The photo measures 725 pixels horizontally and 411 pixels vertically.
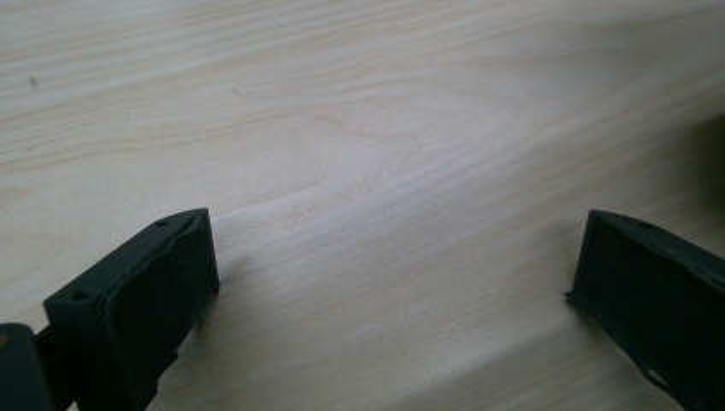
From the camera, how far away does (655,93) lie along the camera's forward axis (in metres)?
0.125

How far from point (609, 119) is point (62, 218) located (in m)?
0.171

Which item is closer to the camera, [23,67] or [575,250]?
[575,250]

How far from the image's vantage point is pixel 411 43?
136mm

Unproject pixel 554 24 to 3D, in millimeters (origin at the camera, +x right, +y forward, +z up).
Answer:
(73, 140, 69)

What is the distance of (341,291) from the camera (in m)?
0.096

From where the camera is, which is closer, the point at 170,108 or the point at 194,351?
the point at 194,351

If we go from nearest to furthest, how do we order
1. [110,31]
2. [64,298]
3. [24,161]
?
[64,298], [24,161], [110,31]

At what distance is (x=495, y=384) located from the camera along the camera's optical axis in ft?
0.283

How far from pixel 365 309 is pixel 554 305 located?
0.048 m

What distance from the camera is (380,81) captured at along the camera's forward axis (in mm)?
128

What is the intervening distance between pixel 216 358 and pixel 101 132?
0.084m

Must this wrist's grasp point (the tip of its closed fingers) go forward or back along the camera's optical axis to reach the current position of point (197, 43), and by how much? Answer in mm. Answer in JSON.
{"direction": "forward", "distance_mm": 24}

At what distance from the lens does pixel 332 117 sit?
0.121m

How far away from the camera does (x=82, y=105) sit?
4.90 inches

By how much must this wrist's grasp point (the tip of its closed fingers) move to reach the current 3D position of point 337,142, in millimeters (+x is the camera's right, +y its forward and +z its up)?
(-17, 3, 27)

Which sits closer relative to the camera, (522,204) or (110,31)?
(522,204)

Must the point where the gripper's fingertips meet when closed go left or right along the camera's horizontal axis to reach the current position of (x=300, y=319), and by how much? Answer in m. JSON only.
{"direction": "left", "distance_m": 0.025}

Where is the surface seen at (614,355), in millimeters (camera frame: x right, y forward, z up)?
(61, 89, -36)

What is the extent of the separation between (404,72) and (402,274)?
0.236 ft

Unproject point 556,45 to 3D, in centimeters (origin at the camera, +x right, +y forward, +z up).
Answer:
(7.1, 13.5, 5.9)

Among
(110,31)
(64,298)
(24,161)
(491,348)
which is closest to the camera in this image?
(64,298)

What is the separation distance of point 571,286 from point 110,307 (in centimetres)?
10.1

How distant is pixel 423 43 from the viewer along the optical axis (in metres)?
0.136

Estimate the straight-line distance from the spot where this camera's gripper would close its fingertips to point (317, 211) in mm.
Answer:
24

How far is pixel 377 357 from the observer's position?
89mm

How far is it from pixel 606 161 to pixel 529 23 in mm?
64
